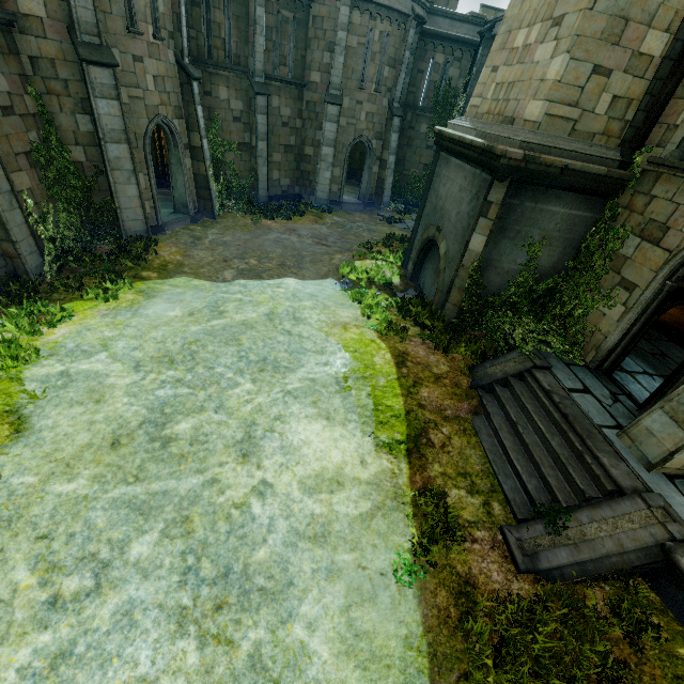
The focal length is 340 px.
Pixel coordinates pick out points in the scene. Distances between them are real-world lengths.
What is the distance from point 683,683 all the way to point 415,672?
337 centimetres

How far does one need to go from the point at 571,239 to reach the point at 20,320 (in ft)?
44.5

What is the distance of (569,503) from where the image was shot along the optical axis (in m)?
5.88

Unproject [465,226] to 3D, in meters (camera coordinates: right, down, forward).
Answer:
(3.34, -3.14, 9.25)

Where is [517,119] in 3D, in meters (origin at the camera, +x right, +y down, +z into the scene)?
(4.16, -5.27, 8.09)

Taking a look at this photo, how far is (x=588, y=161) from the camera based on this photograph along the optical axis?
25.2 feet

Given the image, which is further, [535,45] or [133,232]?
[133,232]

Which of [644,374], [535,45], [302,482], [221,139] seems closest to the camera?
[302,482]

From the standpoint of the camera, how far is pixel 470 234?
8.87m

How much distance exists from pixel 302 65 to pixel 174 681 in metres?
23.4

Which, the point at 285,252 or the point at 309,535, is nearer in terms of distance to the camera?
the point at 309,535

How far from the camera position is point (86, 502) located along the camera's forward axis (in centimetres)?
485

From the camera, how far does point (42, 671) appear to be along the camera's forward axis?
3633 millimetres

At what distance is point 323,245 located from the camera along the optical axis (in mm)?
15422

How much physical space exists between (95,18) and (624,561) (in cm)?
1743

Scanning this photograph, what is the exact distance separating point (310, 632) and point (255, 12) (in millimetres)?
21153

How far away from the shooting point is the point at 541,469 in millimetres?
6434

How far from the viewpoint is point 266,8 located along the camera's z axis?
50.9ft

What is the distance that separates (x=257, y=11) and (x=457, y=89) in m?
12.6

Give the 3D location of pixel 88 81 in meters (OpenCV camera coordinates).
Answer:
(-7.46, -7.65, 10.05)

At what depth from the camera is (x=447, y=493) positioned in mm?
6137

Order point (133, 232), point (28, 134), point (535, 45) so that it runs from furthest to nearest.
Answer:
point (133, 232), point (28, 134), point (535, 45)

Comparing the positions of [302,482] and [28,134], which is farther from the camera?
[28,134]
